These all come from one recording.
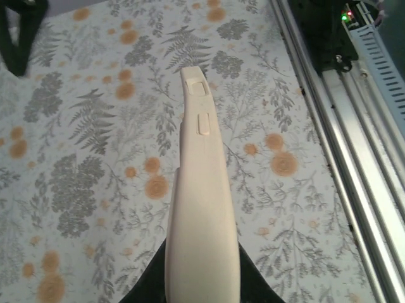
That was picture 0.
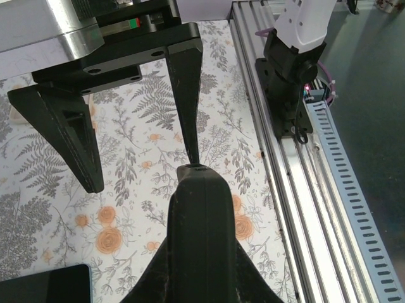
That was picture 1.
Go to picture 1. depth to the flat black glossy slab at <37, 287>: 37 cm.
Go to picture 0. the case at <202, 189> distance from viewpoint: 7 cm.
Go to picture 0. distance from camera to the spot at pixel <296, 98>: 46 cm.
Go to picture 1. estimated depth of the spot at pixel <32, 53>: 10 cm.
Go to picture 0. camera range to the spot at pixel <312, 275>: 36 cm.
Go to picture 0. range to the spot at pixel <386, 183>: 39 cm.
